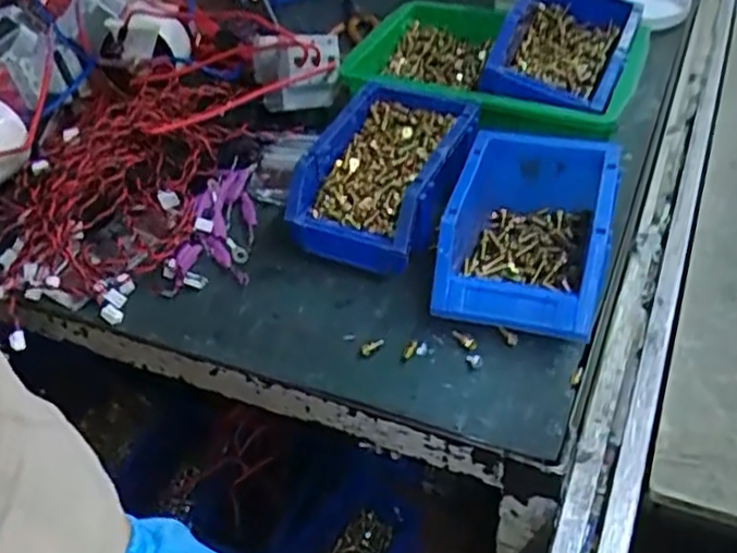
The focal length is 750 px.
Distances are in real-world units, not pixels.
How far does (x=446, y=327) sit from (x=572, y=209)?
0.523 feet

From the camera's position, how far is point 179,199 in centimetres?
62.6

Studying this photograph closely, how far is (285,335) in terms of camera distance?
20.78 inches

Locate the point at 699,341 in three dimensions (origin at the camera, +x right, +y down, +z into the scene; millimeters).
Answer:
(237, 46, 535)

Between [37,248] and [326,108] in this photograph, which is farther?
[326,108]

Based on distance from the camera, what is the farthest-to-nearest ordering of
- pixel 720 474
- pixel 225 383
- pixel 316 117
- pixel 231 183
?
pixel 316 117 → pixel 231 183 → pixel 225 383 → pixel 720 474

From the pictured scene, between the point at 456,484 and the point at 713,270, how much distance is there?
36.8cm

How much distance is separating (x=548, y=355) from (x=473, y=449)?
0.290 ft

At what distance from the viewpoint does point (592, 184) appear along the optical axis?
0.562 metres

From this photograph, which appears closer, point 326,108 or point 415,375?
point 415,375

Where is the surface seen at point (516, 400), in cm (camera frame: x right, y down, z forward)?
(9.5, 7.9, 47.9)

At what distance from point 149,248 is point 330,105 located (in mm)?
223

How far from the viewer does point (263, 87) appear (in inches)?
27.06

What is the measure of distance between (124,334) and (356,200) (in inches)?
7.71

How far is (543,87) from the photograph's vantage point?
23.85 inches

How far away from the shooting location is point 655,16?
0.888m

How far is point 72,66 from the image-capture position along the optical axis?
741 mm

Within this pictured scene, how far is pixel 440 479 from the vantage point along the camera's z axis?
83.1 cm

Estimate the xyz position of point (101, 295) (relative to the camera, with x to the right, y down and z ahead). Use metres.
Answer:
(-0.199, 0.014, 0.557)

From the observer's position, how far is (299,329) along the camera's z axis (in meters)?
0.532

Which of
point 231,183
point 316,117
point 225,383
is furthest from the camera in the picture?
point 316,117

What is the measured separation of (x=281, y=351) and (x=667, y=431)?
257 millimetres

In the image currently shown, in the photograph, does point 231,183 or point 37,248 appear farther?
point 231,183
